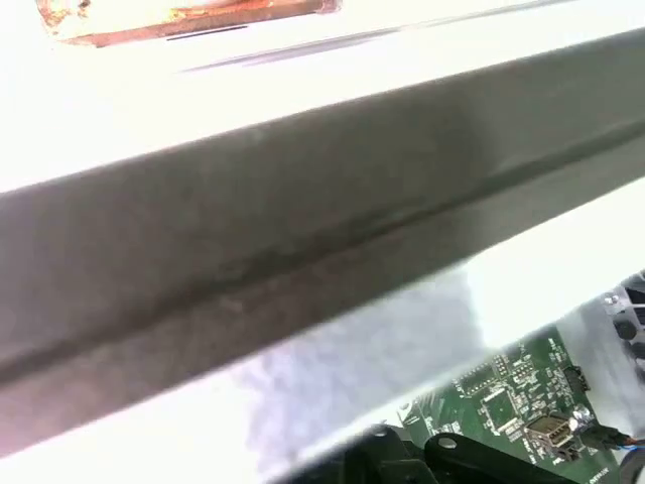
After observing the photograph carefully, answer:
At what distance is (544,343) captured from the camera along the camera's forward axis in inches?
8.01

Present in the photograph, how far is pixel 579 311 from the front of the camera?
0.23 meters

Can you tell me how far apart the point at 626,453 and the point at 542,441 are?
0.04 metres

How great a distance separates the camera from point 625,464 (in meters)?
0.18

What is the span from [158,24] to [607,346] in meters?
0.30

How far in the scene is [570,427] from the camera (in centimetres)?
18.3

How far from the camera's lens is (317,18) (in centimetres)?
22.3

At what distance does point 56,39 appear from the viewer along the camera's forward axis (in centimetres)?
18.1

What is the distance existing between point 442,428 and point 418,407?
0.051 ft

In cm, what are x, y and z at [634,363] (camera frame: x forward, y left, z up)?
(23.4, -18.6, -6.9)

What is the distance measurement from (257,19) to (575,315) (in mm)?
244

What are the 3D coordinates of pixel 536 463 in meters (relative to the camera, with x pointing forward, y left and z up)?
(0.189, -0.103, -0.104)

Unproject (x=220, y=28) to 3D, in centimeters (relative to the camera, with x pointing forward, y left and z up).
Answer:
(20.5, 5.2, 11.2)

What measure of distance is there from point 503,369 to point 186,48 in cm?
22.3

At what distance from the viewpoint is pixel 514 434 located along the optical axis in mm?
189

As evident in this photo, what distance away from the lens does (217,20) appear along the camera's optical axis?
203 millimetres

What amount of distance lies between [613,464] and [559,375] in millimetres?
52

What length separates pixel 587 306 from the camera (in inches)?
9.20
